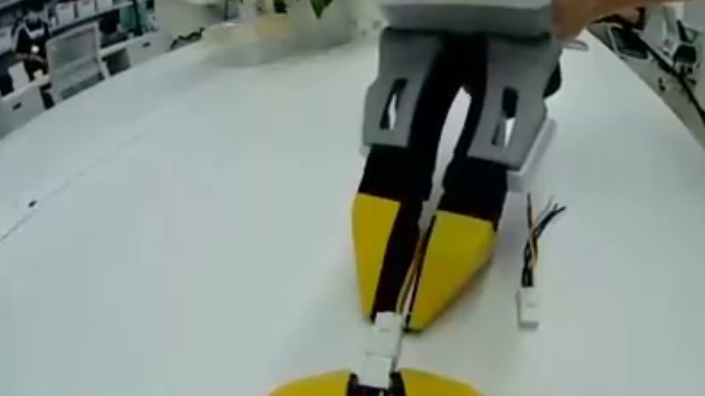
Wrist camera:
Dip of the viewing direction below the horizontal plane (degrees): 33°
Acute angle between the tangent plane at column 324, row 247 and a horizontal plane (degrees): 0°
